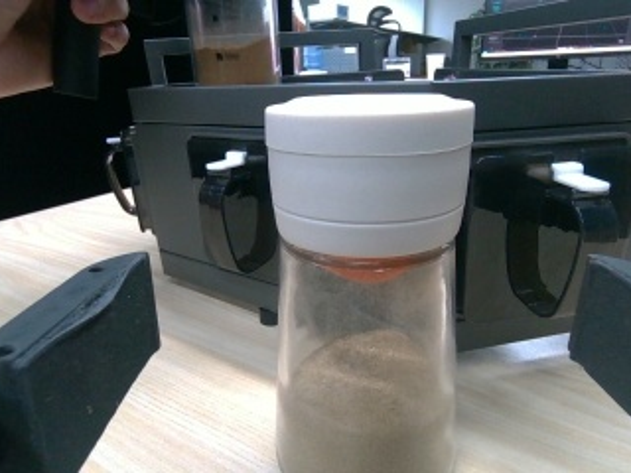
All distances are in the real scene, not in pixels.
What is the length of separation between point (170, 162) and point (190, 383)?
0.445ft

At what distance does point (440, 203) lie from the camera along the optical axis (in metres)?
0.108

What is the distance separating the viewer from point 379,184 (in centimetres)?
10.3

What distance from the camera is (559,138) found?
0.180 m

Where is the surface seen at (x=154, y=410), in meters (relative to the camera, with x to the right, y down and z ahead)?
(-0.076, 0.083, 0.204)

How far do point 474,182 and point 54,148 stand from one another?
1.456 m

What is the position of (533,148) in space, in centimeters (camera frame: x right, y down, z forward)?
(9.2, -3.7, 17.8)

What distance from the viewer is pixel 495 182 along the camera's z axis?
17.6cm

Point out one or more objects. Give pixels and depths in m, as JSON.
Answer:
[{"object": "white cap", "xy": [369, 178], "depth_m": 0.103}]

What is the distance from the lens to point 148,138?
0.278m

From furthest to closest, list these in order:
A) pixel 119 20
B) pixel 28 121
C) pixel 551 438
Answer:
pixel 28 121
pixel 119 20
pixel 551 438

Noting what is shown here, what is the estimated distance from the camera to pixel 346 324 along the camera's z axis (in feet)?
0.394

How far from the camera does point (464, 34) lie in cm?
33.4

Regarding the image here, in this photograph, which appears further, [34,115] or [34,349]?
[34,115]

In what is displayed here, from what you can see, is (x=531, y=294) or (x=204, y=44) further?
(x=204, y=44)

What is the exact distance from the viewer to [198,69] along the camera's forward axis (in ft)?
0.961

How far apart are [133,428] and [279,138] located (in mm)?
158

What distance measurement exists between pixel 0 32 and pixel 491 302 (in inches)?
11.56
